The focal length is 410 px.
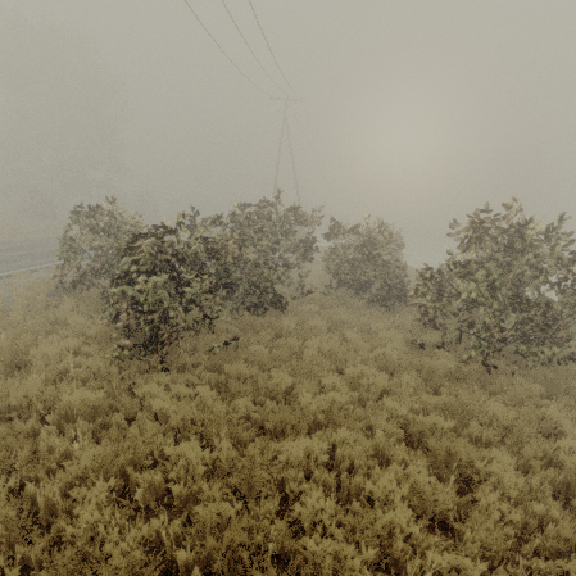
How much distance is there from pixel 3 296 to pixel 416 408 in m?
11.5

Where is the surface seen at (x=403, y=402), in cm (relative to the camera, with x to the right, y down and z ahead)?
(210, 214, 760)

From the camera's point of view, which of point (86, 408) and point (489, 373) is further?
point (489, 373)

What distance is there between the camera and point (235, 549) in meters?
3.69

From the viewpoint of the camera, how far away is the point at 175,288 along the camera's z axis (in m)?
8.26

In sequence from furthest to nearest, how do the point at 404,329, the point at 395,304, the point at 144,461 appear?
the point at 395,304
the point at 404,329
the point at 144,461

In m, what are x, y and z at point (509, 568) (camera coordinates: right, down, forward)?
(2.40, 3.07, 4.39)

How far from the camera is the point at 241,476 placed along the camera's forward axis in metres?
4.77

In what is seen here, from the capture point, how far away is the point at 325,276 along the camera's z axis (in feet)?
63.0

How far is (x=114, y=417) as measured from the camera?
5.96 metres

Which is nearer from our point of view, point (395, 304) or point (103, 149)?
point (395, 304)

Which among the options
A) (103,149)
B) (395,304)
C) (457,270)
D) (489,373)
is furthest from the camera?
(103,149)

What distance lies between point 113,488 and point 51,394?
2752 millimetres

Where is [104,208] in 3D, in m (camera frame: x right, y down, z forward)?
(-5.24, -2.21, 11.53)

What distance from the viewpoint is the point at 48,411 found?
641cm

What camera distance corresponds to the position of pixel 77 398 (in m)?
5.80

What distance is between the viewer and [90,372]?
7427 millimetres

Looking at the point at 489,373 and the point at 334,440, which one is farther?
the point at 489,373
